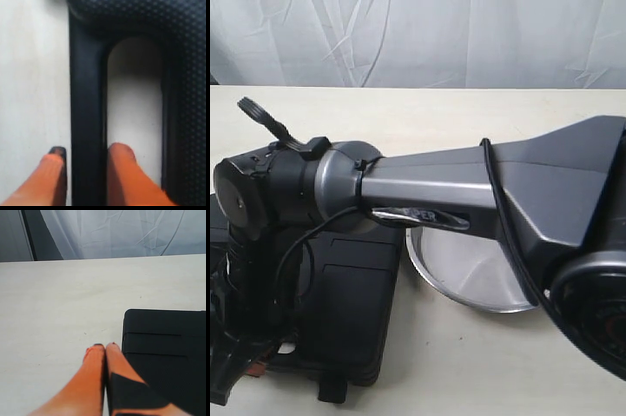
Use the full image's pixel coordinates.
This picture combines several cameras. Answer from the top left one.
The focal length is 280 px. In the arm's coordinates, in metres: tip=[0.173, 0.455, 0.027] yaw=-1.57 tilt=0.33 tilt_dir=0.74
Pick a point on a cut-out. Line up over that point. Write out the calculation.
Cut-out: at (133, 91)
Going straight down, the gripper lands at: (87, 166)
Error right in the picture ≈ 0.016 m
Error up in the picture ≈ 0.030 m
Picture right, in the arm's axes = (cos(yaw), sin(yaw)) = (cos(-1.57), sin(-1.57)) = (0.001, -1.000)
Picture up, in the arm's axes = (-sin(yaw), cos(yaw)) = (1.000, 0.001)
Move = error right · picture right + error up · picture up = 0.016 · (0.001, -1.000) + 0.030 · (1.000, 0.001) = (0.030, -0.016) m
New position = tip + move = (0.173, 0.455) + (0.030, -0.016) = (0.203, 0.439) m
Distance to move = √(0.030² + (-0.016)²) = 0.034 m
Already lined up (within 0.02 m)? 0.034 ≥ 0.02, so no
